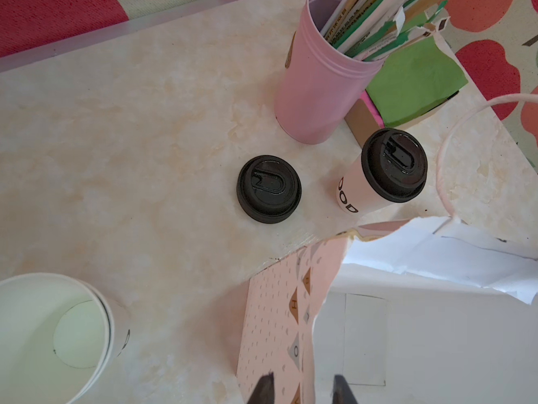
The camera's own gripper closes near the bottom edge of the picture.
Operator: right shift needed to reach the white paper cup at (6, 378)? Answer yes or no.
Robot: no
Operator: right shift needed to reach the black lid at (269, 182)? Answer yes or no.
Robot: no
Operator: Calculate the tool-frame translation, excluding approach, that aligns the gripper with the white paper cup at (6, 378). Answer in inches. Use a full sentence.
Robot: To line the gripper up with the white paper cup at (6, 378) in its own frame, it should move 8.5 inches left and 3.5 inches down.
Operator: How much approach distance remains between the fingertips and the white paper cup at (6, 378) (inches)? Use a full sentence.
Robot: Projected onto the approach axis, the distance from the fingertips to the white paper cup at (6, 378) comes to 2.7 inches.
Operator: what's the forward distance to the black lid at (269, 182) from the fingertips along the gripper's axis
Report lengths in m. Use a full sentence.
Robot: Only counting the approach direction, the black lid at (269, 182) is forward of the fingertip plane by 0.293 meters.
